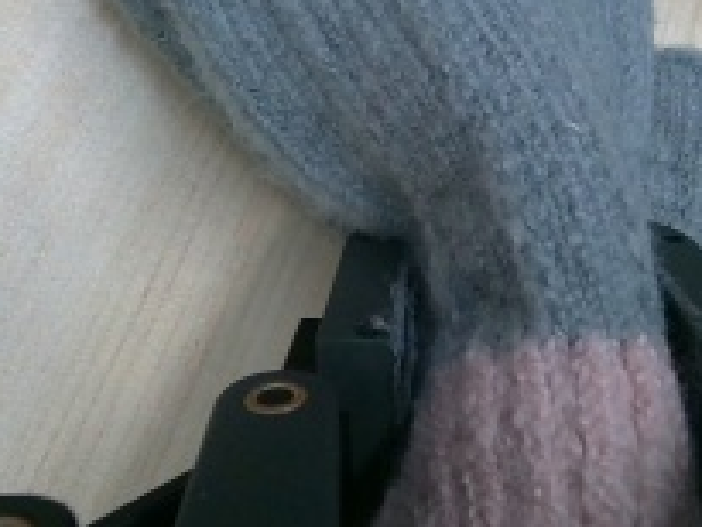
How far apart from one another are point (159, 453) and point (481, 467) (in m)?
0.053

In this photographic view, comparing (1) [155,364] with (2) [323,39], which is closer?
(2) [323,39]

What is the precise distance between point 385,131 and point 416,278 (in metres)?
0.018

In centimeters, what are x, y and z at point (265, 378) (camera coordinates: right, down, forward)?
(-0.8, 1.1, 7.6)

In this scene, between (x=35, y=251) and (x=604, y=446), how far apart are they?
0.083 m

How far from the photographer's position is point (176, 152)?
119 millimetres

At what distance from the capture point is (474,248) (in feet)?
0.265

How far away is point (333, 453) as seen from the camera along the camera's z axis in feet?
0.212

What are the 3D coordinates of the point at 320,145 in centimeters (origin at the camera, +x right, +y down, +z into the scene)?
(-0.4, -1.5, 9.2)

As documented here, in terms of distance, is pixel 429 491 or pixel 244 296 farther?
pixel 244 296

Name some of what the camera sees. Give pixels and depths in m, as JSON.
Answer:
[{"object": "glove", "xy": [443, 80], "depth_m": 0.084}]

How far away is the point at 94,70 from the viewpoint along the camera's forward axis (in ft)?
0.395

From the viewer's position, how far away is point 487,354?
7.7cm

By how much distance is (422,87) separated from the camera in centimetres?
8.5

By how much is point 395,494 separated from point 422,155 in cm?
3.7

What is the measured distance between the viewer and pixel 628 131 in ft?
0.320

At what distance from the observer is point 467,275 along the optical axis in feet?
0.267
